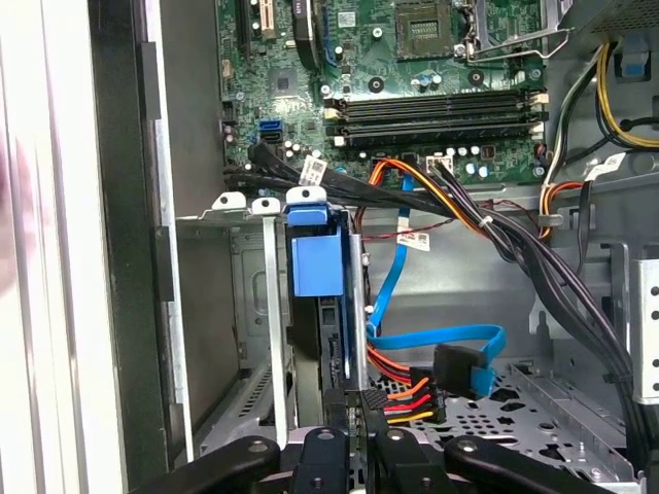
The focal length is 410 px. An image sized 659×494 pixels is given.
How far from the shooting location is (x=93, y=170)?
35.0 cm

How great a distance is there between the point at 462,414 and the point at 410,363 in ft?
0.263

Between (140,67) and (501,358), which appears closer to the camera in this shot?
(140,67)

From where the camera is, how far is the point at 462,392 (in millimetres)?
124

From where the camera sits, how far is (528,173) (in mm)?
310

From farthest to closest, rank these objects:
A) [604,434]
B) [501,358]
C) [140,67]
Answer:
[501,358], [604,434], [140,67]

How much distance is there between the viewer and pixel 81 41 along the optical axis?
0.347 m

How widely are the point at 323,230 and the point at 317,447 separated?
9.9cm

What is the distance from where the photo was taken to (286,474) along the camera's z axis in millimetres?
104

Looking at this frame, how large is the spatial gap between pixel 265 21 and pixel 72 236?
24.2 cm

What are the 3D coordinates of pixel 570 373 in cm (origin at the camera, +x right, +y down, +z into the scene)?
(17.7, 8.8, 29.3)

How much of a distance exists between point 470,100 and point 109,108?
246 millimetres

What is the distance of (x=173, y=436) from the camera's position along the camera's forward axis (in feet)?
0.574

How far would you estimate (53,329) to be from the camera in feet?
1.174

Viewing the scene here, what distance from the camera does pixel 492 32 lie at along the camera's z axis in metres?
0.305

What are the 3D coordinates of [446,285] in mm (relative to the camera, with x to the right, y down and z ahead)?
(98, 28, 334)

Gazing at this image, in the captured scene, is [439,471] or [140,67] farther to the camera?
[140,67]

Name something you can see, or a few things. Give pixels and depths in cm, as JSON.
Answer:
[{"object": "metal drive cage", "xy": [251, 308], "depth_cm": 34.1}, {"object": "disk", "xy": [314, 263], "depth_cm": 18.0}]
